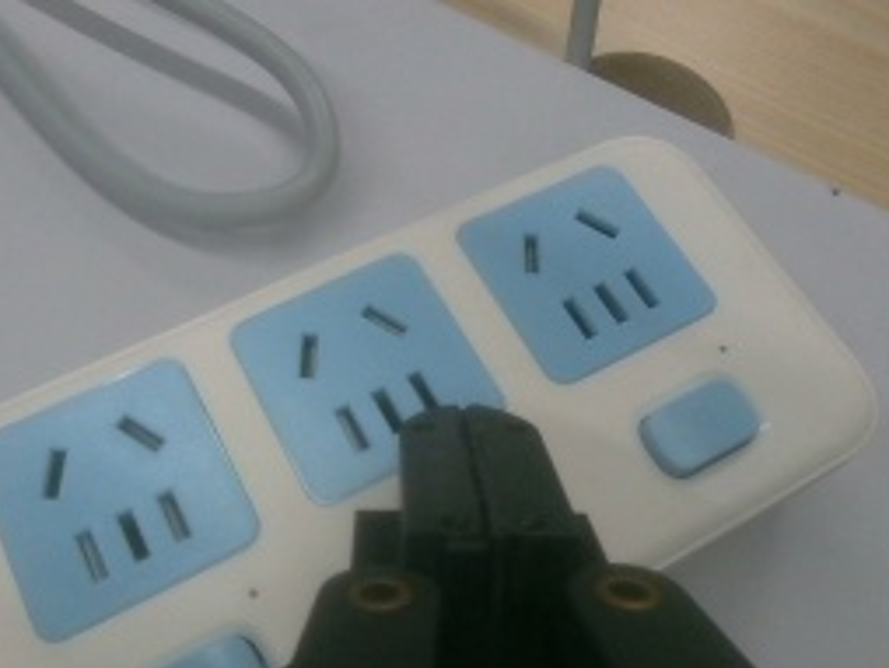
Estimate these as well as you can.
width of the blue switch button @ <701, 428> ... 1.1 centimetres
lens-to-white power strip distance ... 11.0 centimetres
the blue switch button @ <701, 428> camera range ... 11.8 centimetres
